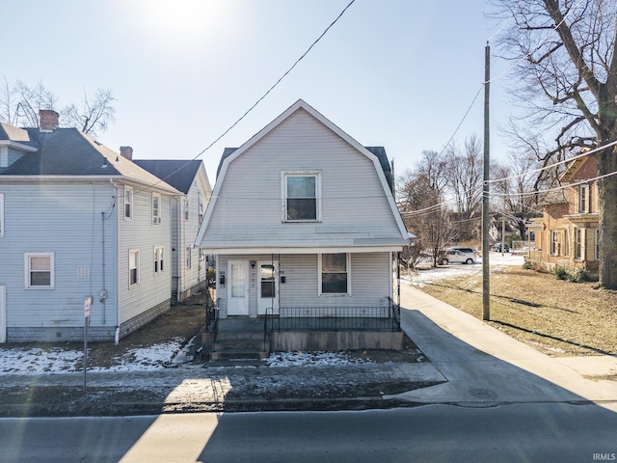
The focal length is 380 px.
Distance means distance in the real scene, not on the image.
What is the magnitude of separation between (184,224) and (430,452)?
1758 cm

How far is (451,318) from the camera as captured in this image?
50.2 ft

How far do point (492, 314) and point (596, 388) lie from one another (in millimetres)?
6984

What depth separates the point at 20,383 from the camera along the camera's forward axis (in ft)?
29.5

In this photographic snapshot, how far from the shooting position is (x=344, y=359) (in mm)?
10516

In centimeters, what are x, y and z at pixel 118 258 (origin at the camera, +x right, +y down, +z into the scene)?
(-631, 88, 1259)

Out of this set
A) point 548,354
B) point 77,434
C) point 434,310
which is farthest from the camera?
point 434,310

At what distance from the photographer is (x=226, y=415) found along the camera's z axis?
291 inches

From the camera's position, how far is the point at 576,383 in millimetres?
8492

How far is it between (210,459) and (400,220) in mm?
8848

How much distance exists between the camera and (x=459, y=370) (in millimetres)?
9516

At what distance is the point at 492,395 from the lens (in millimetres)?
8008

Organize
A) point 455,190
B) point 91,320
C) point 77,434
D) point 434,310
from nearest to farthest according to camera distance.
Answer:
point 77,434, point 91,320, point 434,310, point 455,190

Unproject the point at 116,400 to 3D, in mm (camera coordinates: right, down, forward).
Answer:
(-3995, 3514, 7891)

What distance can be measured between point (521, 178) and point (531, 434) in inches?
2361

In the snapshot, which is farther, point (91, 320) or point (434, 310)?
point (434, 310)

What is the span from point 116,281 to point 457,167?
60316 mm

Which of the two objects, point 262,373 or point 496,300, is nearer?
point 262,373

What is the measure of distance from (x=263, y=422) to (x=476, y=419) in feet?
13.0

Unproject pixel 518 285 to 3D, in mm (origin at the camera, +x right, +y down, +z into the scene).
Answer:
(11763, 3001, 21312)

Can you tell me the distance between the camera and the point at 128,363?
34.2ft

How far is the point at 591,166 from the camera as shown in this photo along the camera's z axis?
23500mm

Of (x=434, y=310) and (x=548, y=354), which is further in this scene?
(x=434, y=310)
